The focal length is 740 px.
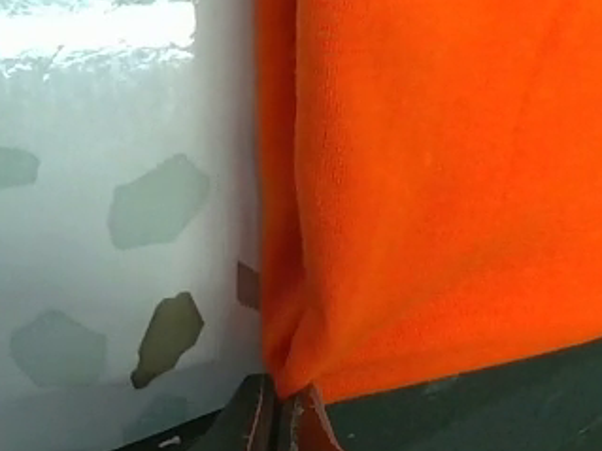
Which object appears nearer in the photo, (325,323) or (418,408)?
(325,323)

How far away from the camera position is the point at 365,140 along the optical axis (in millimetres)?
129

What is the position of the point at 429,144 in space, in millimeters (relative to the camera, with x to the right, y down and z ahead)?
(24, -15, 139)

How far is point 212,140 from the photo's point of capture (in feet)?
0.42

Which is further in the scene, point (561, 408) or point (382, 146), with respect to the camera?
point (561, 408)

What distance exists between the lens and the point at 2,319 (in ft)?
0.39

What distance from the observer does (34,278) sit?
4.73 inches

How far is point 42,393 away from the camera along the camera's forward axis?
0.13 m

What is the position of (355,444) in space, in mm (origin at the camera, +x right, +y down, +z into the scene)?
(13, 54, 177)

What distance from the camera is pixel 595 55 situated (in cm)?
15.9

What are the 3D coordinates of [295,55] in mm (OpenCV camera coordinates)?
(-1, -28, 126)

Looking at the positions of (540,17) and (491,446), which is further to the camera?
(491,446)

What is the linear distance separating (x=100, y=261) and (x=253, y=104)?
0.04 meters

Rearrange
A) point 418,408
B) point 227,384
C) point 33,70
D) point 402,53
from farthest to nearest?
point 418,408, point 227,384, point 402,53, point 33,70

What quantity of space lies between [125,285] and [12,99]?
38mm

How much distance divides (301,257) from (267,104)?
0.094 ft

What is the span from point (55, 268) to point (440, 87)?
0.07 meters

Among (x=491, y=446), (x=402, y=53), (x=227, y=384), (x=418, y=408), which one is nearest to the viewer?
(x=402, y=53)

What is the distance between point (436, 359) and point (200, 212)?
0.207 ft

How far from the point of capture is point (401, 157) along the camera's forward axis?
5.31 inches

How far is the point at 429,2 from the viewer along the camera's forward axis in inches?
5.14

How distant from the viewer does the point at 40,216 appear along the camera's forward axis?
117 mm

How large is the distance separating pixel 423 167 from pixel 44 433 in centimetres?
8.5
